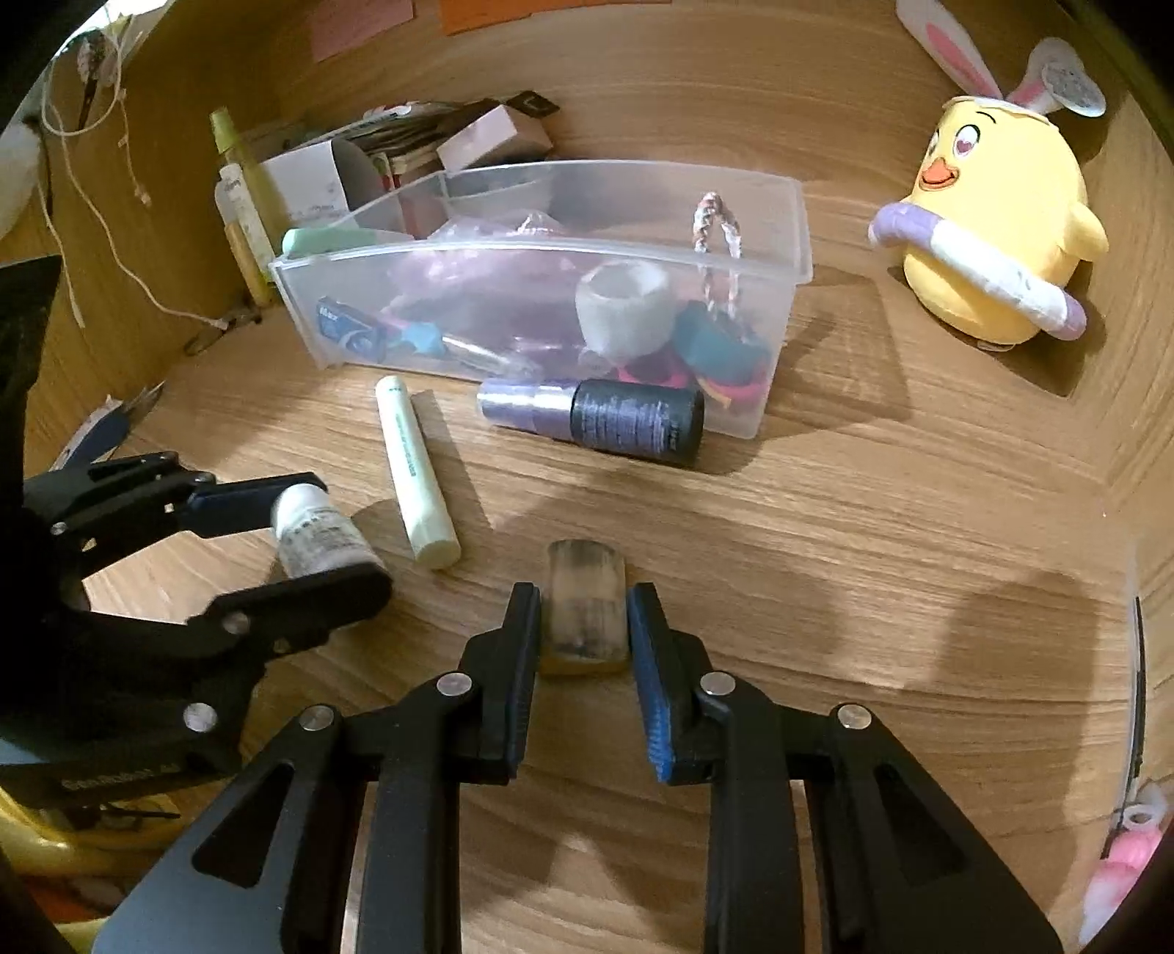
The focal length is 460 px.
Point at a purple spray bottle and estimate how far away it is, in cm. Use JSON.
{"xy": [594, 418], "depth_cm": 15.6}
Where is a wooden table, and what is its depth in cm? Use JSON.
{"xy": [843, 529], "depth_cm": 13.8}
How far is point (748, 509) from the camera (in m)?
0.148
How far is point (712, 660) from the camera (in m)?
0.117
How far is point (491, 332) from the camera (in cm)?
17.9
